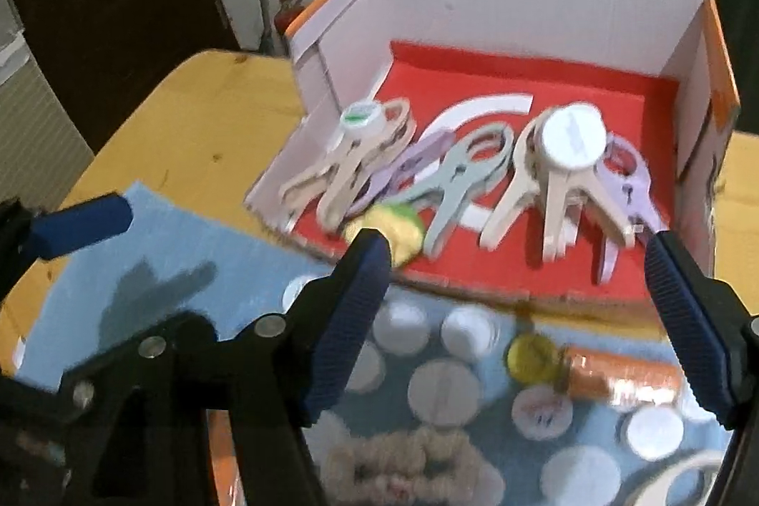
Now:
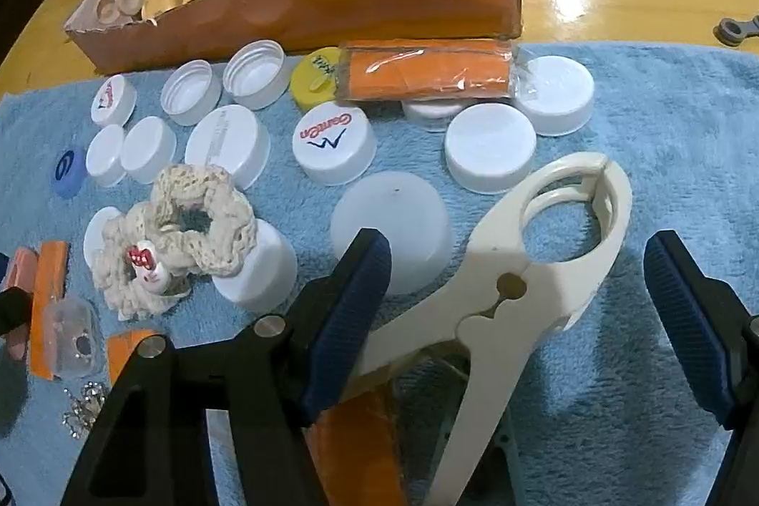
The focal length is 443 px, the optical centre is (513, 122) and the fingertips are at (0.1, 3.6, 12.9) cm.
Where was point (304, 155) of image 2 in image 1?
[523, 426]
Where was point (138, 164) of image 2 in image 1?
[358, 385]
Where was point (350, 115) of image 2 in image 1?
[561, 401]
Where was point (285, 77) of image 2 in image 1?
[499, 349]
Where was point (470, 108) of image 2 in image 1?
[646, 408]
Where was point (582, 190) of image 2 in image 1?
[703, 467]
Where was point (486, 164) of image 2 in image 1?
[650, 450]
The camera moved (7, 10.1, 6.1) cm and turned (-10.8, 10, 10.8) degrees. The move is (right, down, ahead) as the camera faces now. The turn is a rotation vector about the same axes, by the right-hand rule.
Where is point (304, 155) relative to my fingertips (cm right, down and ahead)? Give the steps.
Same point in image 1: (523, 426)
Lens distortion: too large to triangulate
Depth ≈ 14.5 cm
Right of the camera ≈ -7.5 cm
Down from the camera ≈ 1.2 cm
From the fingertips = (right, down, depth) - fingertips = (-7.5, 1.2, 14.5) - (0.1, 3.6, 12.9) = (-7.6, -2.4, 1.6) cm
Between the fingers? no
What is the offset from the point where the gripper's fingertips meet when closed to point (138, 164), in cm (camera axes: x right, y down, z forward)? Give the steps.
Same point in image 1: (358, 385)
Lens distortion: too large to triangulate
Depth ≈ 14.2 cm
Right of the camera ≈ -16.6 cm
Down from the camera ≈ 1.9 cm
From the fingertips = (right, down, depth) - fingertips = (-16.6, 1.9, 14.2) - (0.1, 3.6, 12.9) = (-16.7, -1.7, 1.3) cm
Between the fingers? no
